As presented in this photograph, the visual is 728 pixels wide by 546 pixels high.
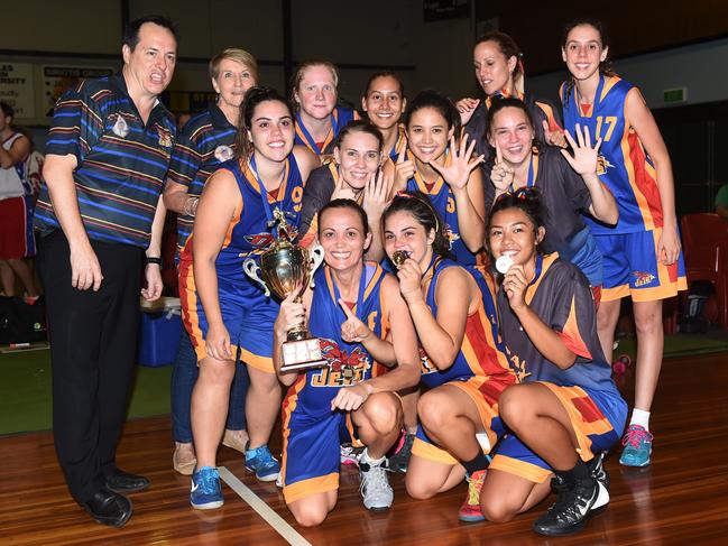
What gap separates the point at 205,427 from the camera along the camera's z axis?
316 centimetres

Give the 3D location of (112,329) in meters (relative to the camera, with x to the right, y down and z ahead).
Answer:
(-0.92, 0.20, 3.05)

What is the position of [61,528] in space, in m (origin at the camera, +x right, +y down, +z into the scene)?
(-1.08, 0.91, 2.98)

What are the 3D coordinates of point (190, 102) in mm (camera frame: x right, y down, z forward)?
(-2710, -2657, 13016)

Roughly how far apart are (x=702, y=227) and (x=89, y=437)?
563 centimetres

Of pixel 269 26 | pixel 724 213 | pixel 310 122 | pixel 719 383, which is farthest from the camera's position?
pixel 269 26

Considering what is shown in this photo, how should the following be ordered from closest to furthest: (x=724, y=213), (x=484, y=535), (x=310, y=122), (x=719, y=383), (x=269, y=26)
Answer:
(x=484, y=535) → (x=310, y=122) → (x=719, y=383) → (x=724, y=213) → (x=269, y=26)

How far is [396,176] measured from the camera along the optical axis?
3391 millimetres

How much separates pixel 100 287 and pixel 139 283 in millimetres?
209

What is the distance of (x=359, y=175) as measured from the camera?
10.7 ft

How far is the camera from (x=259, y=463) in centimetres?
348

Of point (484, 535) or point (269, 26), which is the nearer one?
point (484, 535)

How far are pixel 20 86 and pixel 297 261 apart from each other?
427 inches

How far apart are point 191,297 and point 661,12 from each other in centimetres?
780

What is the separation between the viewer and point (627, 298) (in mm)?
7156

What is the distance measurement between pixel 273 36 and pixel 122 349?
11.3 m

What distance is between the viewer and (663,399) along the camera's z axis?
180 inches

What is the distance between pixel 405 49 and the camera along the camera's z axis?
14.5 meters

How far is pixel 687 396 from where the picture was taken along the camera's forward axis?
4.63 m

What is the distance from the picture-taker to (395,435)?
9.95 ft

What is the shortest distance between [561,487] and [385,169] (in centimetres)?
141

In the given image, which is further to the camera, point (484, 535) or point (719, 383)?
point (719, 383)

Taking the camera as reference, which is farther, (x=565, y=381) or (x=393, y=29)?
(x=393, y=29)
